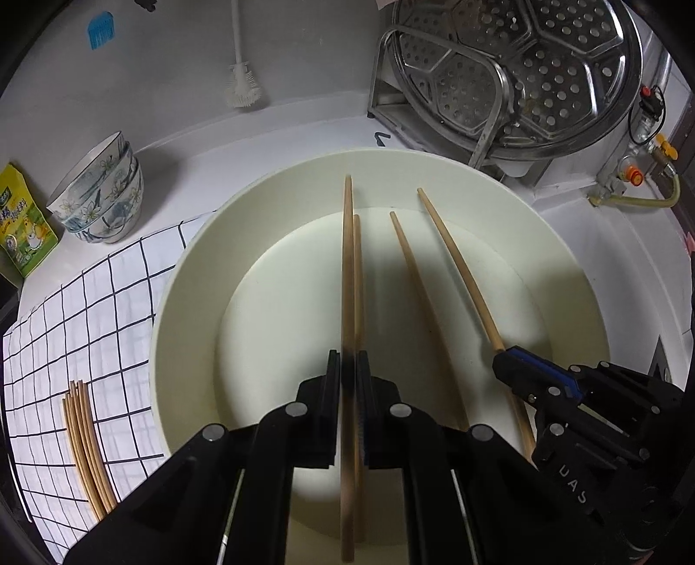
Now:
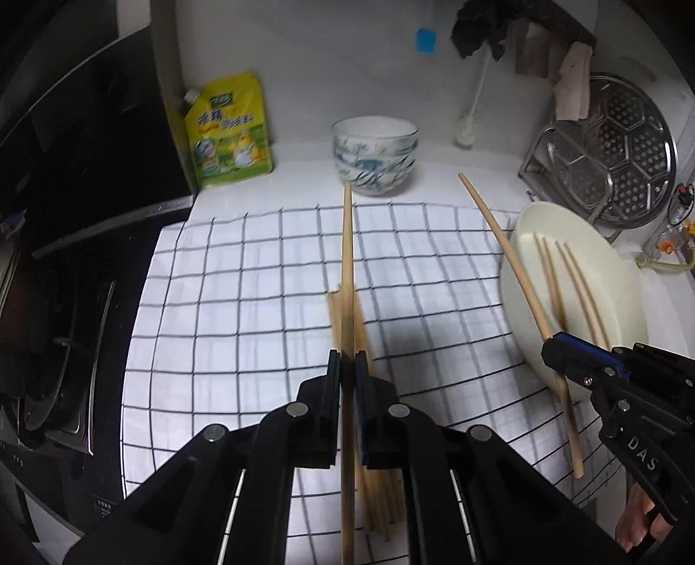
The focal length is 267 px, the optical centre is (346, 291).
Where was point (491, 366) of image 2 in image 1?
hidden
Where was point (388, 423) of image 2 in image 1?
on the gripper
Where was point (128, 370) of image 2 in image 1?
out of view
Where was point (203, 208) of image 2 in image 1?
[25, 301]
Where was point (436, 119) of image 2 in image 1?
[194, 94]
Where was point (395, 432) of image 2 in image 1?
on the gripper
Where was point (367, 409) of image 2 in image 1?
on the gripper
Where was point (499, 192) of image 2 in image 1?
[315, 152]
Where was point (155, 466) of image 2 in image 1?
out of view
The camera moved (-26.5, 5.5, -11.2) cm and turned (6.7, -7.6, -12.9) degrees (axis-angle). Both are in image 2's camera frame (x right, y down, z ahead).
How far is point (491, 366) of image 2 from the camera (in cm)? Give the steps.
Same point in image 1: hidden, so can't triangulate
Depth ~ 24.8 cm
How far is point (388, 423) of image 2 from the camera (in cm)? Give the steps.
Same point in image 1: it moves with the camera, so can't triangulate
Depth ~ 7.7 cm
